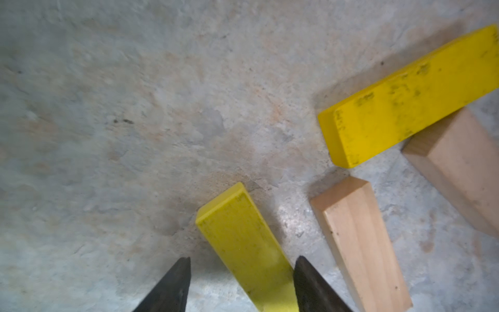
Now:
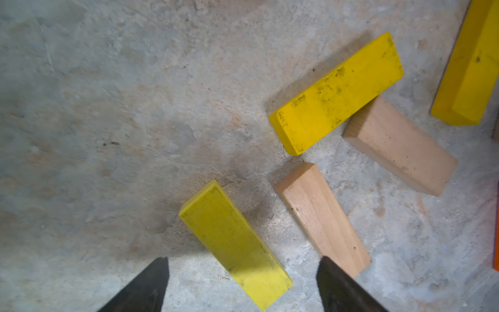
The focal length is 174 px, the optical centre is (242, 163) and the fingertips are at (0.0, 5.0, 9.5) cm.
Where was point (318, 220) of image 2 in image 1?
[360, 249]
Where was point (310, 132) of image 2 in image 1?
[371, 141]
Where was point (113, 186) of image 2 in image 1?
[120, 173]
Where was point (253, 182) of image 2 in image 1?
[286, 192]
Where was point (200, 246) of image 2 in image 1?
[213, 257]
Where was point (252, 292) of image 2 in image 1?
out of view
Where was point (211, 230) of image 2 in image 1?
[233, 244]
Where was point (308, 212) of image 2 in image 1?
[350, 238]
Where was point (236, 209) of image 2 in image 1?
[265, 223]
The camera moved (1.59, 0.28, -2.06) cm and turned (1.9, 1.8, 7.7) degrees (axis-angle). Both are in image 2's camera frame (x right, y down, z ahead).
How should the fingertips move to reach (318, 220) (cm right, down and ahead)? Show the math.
Same point in image 1: (360, 249)
Lens distortion: small
Without the rotation = (360, 249) rotated by (-1.9, -1.8, -7.7) degrees = (365, 238)
Disparity in x = 365 - 318 = 47 px
Pixels from centre = 365 - 242 = 123 px
Depth = (focal length × move right - pixels from centre × move ahead) / disparity = (174 × 1.59 - 123 × (-2.06)) / 47 = (276.66 - (-253.38)) / 47 = 530.04 / 47 = 11.3 cm
Right of the camera ≈ 4.9 cm
Down from the camera ≈ 3.4 cm
Offset = (right, down, depth) - fingertips = (4.9, 3.4, 11.3) - (0.0, 5.0, 9.5) = (4.9, -1.6, 1.8) cm
Would closing now pinch that exact spot? no
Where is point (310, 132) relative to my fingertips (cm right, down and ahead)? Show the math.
Same point in image 1: (371, 141)
Lens distortion: small
Without the rotation = (371, 141) rotated by (-1.9, -1.8, -7.7) degrees = (359, 131)
Disparity in x = 359 - 310 = 49 px
Pixels from centre = 359 - 242 = 117 px
Depth = (focal length × move right - pixels from centre × move ahead) / disparity = (174 × 1.59 - 117 × (-2.06)) / 49 = (276.66 - (-241.02)) / 49 = 517.68 / 49 = 10.6 cm
Right of the camera = (x - centre x) × depth / focal length = (310 - 242) × 10.6 / 174 = 4.1 cm
Down from the camera = (y - centre y) × depth / focal length = (132 - 163) × 10.6 / 174 = -1.9 cm
Offset = (right, down, depth) - fingertips = (4.1, -1.9, 10.6) - (0.0, 5.0, 9.5) = (4.1, -6.9, 1.1) cm
Would closing now pinch that exact spot? no
